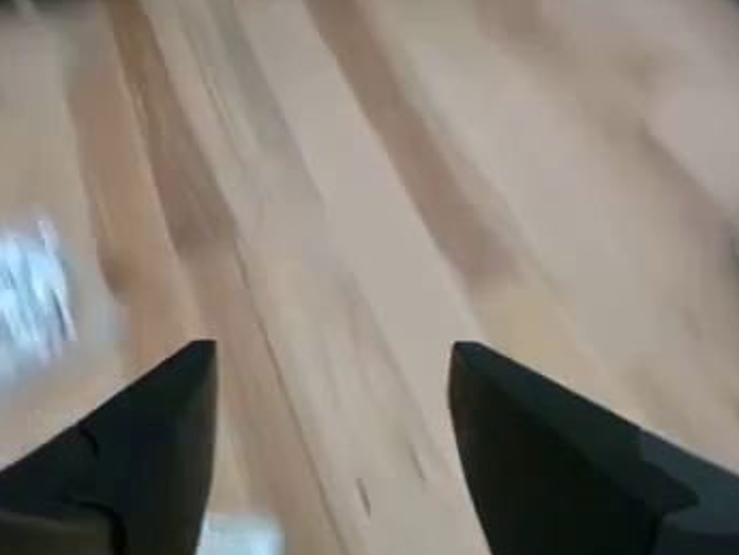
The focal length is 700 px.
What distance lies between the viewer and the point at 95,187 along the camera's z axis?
407 mm

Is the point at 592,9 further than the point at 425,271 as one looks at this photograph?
Yes

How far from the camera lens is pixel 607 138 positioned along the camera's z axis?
39.1cm

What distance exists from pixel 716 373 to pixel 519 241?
0.103 meters

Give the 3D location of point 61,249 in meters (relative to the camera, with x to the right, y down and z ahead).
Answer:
(-0.180, -0.016, 0.387)

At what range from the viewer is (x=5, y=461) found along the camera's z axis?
32.7 centimetres

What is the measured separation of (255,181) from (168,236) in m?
0.060

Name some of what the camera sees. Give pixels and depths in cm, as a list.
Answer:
- packets (3, 296): 34.3 cm

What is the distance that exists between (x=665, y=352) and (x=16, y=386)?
1.038 ft

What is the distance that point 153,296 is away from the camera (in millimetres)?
366

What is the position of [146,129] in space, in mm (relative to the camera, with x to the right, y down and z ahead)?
(-142, -94, 426)

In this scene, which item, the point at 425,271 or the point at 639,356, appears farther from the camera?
the point at 425,271

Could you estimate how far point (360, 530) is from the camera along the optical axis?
11.91 inches

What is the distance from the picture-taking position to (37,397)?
34.2 cm

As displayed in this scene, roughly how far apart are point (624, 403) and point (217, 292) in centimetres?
20.0

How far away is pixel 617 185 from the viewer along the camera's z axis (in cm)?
37.6

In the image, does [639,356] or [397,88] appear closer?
[639,356]

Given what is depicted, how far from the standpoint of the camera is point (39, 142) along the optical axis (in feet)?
1.409
